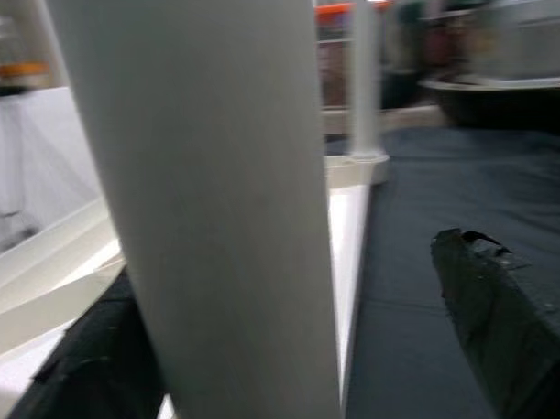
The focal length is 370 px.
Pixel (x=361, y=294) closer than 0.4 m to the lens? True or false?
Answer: true
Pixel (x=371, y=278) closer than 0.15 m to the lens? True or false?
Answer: false
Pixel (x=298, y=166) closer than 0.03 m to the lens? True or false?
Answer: false
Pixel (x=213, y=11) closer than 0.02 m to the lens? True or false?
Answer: false
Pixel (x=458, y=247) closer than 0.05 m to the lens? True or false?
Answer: false
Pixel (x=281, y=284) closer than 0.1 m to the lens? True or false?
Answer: true
